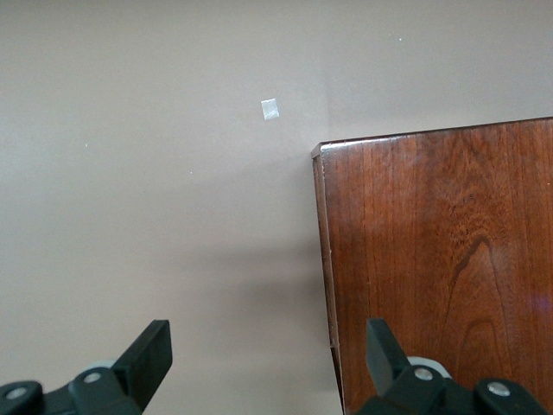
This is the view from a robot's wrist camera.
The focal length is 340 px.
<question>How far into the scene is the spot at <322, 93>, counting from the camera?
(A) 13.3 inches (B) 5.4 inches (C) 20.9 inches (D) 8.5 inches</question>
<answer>C</answer>
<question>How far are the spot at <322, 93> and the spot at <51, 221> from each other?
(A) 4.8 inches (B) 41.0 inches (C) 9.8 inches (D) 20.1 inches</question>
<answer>D</answer>
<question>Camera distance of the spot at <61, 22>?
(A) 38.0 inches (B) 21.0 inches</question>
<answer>B</answer>
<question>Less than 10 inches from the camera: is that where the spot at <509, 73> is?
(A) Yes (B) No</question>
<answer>B</answer>
